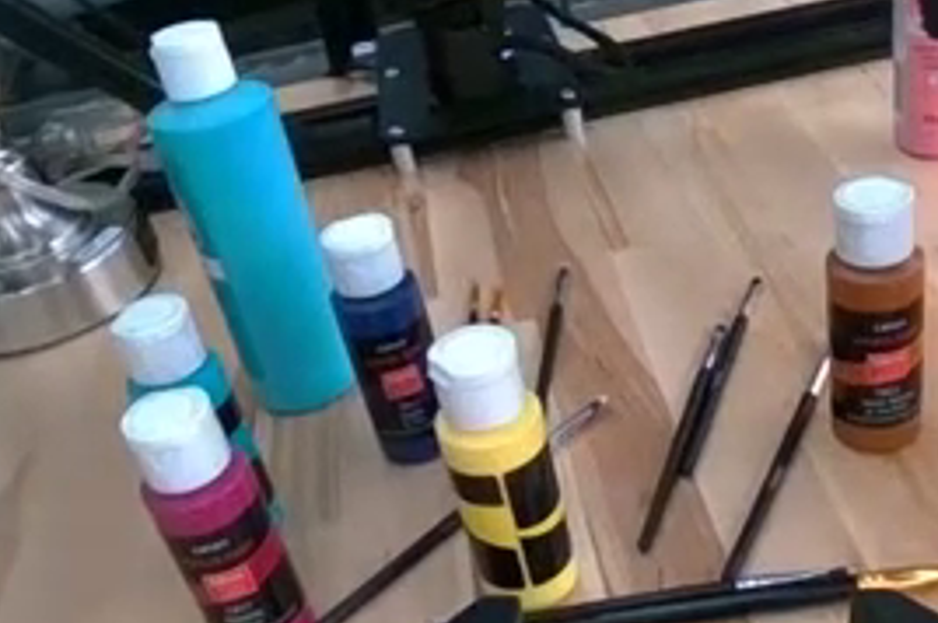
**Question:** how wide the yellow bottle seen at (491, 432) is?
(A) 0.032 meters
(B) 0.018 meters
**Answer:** A

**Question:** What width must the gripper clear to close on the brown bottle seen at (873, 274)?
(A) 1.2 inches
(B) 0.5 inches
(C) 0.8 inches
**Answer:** A

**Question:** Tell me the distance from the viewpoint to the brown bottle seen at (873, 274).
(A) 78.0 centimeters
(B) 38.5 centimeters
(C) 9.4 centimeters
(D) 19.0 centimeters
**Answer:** B

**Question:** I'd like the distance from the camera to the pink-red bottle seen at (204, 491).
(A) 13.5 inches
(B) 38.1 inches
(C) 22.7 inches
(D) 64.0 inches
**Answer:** A

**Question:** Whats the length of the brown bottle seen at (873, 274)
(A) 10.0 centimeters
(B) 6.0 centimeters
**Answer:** A

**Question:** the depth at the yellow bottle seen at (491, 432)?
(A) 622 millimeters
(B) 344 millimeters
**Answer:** B

